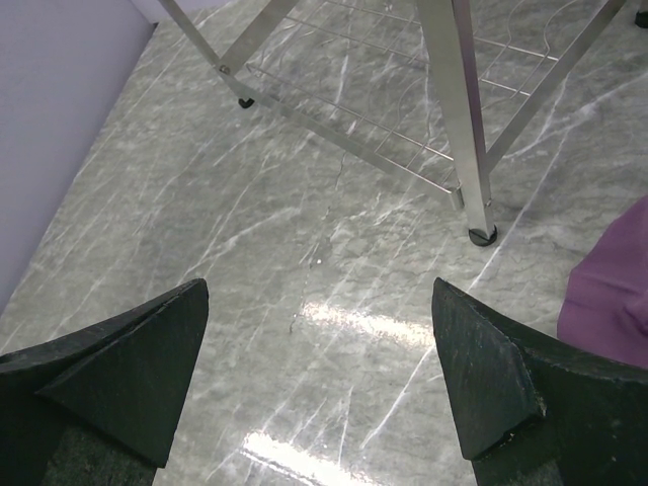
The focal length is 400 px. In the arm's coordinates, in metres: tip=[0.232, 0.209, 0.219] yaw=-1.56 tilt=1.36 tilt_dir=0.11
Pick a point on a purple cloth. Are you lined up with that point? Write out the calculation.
Purple cloth: at (603, 314)
Where the gripper would land if lowered straight down: (438, 369)
Offset right in the image ≈ 0.121 m
Offset up in the image ≈ 0.029 m
Image right, in the arm's axes = (cos(yaw), sin(yaw)) = (cos(-1.56), sin(-1.56)) = (0.011, -1.000)
Image up, in the arm's axes = (-sin(yaw), cos(yaw)) = (1.000, 0.011)
Move = offset right × image right + offset up × image up = 0.121 × (0.011, -1.000) + 0.029 × (1.000, 0.011) = (0.030, -0.121) m
Target = tip + move = (0.232, 0.209) + (0.030, -0.121) = (0.262, 0.088) m
Length of the move = √(0.030² + (-0.121)²) = 0.125 m
Lined up (within 0.02 m)? 0.125 ≥ 0.02, so no
